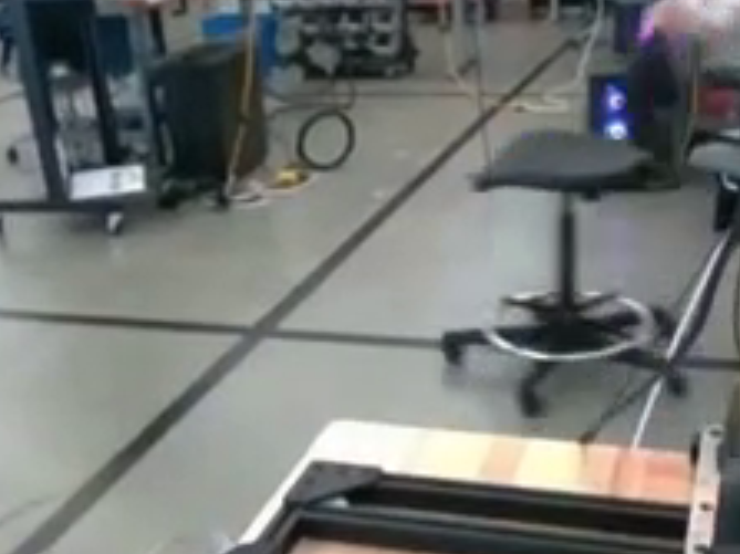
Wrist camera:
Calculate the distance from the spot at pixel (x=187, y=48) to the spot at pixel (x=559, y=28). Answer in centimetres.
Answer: About 232.6 centimetres.
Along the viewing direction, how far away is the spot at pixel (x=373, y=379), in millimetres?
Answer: Looks like 3005 millimetres.
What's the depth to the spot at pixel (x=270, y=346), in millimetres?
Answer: The depth is 3280 millimetres.
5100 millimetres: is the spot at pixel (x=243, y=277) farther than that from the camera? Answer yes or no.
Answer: no
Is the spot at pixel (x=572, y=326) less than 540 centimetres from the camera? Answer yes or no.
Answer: yes
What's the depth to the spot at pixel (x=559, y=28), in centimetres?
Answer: Roughly 606.1 centimetres from the viewpoint.
